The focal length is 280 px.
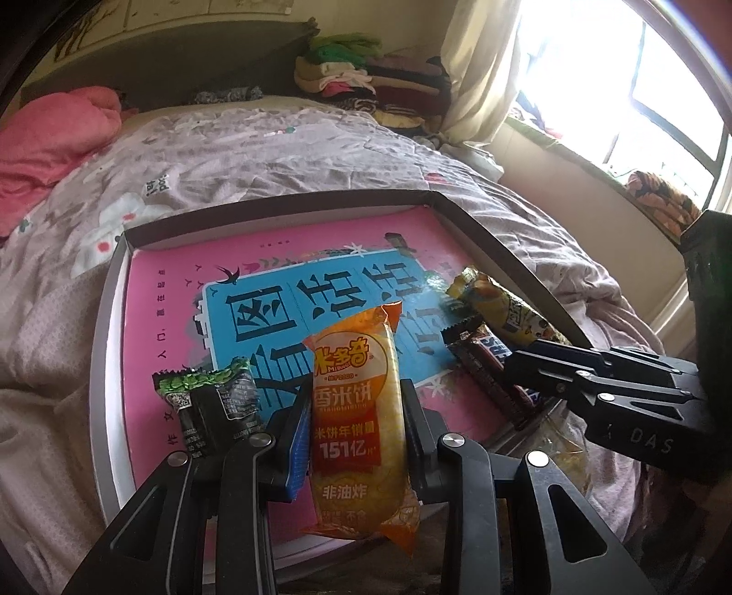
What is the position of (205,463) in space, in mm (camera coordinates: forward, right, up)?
(68, -47, -45)

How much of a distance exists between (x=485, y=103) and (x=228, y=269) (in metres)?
1.730

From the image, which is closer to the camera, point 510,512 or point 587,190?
point 510,512

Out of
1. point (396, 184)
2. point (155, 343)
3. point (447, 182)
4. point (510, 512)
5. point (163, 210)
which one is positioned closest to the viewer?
point (510, 512)

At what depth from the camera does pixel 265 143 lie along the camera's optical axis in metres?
0.438

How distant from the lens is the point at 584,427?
151mm

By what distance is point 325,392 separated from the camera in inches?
3.94

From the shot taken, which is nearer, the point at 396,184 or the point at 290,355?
the point at 290,355

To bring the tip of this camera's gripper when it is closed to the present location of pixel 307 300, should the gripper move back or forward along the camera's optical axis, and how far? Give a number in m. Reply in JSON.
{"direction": "forward", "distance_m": 0.048}

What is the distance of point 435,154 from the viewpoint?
0.575m

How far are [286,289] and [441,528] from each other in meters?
0.165

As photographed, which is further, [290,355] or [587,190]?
[587,190]

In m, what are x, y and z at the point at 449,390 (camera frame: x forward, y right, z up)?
(0.153, 0.051, -0.044)

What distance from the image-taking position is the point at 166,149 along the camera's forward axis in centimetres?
35.7

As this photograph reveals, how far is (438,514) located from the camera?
0.328 ft

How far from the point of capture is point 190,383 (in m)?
0.102

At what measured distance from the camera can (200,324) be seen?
0.493 feet

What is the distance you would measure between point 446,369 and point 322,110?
38.00 inches

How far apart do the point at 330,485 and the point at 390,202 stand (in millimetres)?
246

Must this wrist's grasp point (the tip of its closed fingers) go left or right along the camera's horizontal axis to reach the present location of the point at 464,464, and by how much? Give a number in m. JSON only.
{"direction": "right", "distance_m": 0.029}

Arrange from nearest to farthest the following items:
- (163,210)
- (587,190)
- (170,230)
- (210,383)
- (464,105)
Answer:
(210,383)
(170,230)
(163,210)
(587,190)
(464,105)

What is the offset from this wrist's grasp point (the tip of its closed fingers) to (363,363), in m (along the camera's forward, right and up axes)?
(-0.027, 0.002, 0.016)

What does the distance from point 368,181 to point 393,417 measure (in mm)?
343

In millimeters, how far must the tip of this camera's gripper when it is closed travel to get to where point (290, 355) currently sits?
44

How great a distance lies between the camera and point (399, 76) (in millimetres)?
1262

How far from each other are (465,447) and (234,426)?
8.4cm

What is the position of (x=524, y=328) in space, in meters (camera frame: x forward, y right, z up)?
(0.173, 0.114, -0.011)
